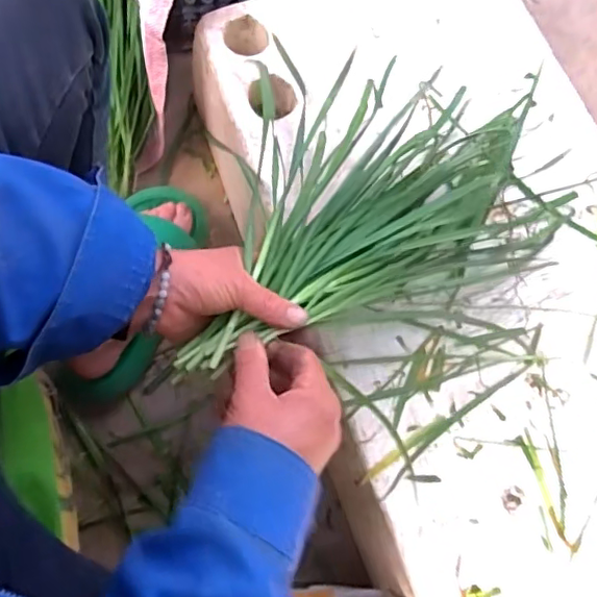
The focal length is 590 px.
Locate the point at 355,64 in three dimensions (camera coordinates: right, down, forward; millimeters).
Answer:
(61, -255, 620)

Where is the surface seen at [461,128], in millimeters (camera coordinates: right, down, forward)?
(159, -173, 599)

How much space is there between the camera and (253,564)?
1.071 ft

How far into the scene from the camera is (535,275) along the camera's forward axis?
1.967ft

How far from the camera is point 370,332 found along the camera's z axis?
1.884 ft

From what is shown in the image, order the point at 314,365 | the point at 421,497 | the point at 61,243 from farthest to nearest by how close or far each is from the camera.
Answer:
1. the point at 421,497
2. the point at 314,365
3. the point at 61,243

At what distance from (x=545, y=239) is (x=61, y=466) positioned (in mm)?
492

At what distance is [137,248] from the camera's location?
0.382 metres

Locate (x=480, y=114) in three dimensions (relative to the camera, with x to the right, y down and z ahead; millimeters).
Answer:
(188, -197, 628)

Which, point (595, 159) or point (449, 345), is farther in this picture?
point (595, 159)

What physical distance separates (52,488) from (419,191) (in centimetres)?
38.4

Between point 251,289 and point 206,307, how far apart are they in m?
0.035

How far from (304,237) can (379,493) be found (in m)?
0.227

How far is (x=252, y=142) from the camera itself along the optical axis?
22.55 inches

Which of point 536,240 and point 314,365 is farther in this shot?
point 536,240

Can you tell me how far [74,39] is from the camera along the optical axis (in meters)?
0.343

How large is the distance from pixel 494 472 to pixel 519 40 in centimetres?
44.6

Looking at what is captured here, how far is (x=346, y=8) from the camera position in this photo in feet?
2.050

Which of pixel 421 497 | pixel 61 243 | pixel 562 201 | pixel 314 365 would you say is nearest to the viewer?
pixel 61 243

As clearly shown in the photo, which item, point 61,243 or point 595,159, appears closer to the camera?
point 61,243

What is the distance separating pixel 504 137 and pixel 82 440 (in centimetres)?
55.5

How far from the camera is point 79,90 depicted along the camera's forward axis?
36.8cm

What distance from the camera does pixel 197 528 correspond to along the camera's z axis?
0.339 metres
